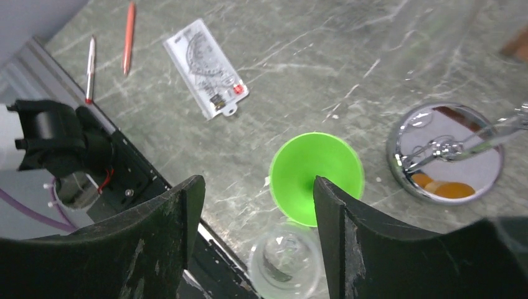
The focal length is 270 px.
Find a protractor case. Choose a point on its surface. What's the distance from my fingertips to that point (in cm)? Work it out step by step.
Where the fingertips would meet: at (258, 182), depth ≈ 14.9 cm
Protractor case: at (205, 68), depth ≈ 45.8 cm
Forward = object depth - fingertip depth = 45.8 - 14.9 = 30.9 cm
Right of the fingertips ≈ -10.2 cm
Down from the fingertips ≈ -15.4 cm
Straight-line distance = √(forward² + right² + down²) = √(30.9² + (-10.2)² + (-15.4)²) = 36.0 cm
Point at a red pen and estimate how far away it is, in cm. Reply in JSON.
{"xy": [127, 37], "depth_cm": 49.0}
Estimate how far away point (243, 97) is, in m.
0.439
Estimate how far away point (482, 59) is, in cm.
40.1
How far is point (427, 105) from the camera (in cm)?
38.4
